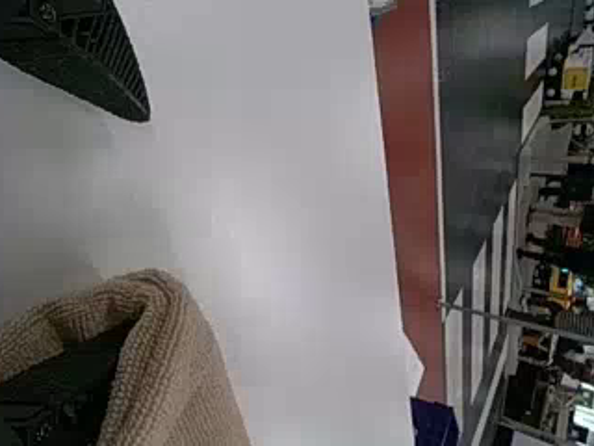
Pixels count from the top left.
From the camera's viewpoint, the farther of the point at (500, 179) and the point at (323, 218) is the point at (500, 179).
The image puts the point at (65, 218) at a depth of 0.170 metres.
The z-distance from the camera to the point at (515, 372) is 6.193 metres.
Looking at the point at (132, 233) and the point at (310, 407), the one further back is the point at (310, 407).
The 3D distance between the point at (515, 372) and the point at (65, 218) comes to 7.369 metres.
